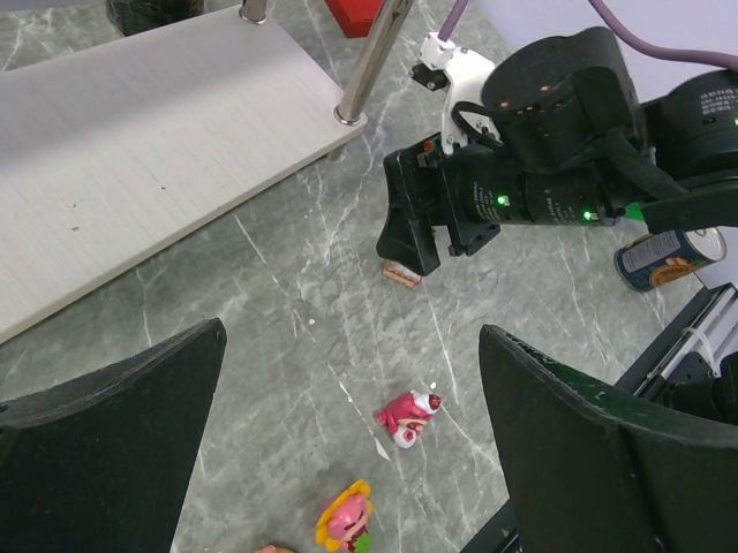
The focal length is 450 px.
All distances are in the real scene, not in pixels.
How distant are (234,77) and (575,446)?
0.480 m

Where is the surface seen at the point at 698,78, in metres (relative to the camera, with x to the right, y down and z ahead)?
(0.189, -0.115, 0.255)

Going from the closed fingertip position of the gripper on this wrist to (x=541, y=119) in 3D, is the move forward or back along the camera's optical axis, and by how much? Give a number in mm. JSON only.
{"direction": "forward", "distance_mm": 91}

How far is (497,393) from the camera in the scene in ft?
0.413

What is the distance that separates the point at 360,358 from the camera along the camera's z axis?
0.455 metres

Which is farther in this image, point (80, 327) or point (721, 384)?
point (721, 384)

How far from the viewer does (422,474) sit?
43.0 cm

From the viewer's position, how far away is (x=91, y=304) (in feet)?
1.272

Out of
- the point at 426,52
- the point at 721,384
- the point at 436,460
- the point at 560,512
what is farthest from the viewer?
the point at 721,384

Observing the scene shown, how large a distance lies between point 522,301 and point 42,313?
0.490m

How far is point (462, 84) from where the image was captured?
32.1 centimetres

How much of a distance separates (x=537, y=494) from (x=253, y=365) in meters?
0.351

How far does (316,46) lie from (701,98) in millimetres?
499

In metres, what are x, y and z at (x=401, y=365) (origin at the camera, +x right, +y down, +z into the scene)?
(0.036, 0.089, 0.468)

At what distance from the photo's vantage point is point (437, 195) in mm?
356

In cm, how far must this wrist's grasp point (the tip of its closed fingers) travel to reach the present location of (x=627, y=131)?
20.1

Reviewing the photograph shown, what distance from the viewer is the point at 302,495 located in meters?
0.386

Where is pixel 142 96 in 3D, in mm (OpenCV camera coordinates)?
(-208, -169, 413)

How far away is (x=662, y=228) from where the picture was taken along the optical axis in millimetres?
259

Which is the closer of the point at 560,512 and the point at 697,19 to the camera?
the point at 560,512

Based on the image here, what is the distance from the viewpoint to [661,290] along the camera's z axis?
665 mm

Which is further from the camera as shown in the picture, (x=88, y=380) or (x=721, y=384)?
(x=721, y=384)

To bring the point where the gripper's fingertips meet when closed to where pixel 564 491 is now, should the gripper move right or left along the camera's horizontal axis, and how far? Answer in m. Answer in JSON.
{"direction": "right", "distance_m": 0.043}

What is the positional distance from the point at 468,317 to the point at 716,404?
11.91 inches

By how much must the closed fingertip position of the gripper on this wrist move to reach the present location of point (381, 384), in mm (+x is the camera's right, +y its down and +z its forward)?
(20, 87, 303)

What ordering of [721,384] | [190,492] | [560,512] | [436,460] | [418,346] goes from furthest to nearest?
[721,384]
[418,346]
[436,460]
[190,492]
[560,512]

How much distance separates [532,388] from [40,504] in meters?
0.092
